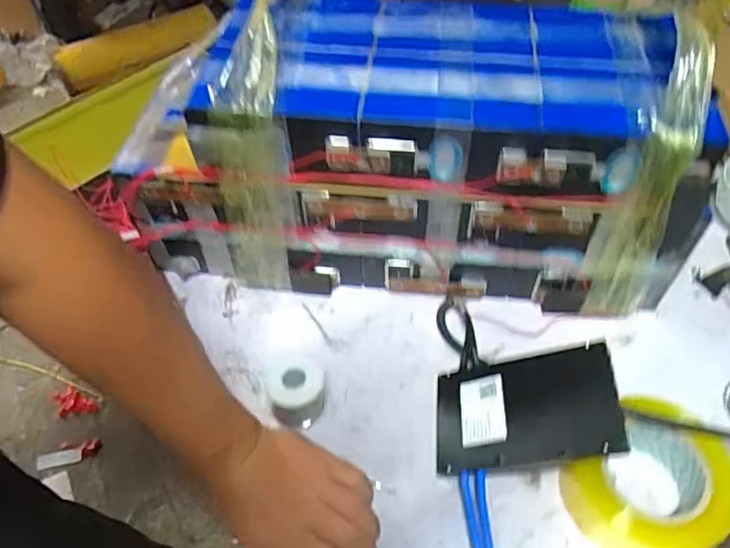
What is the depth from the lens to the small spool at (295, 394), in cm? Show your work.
Opposite edges: (295, 359), (295, 429)
Physical size across the line of sight ≈ 6.6 cm
Apparent size = 429 − 359 = 70 px
Focal length ≈ 580 px
Depth = focal length × physical size ÷ apparent size = 580 × 6.6 ÷ 70 = 54.7 cm
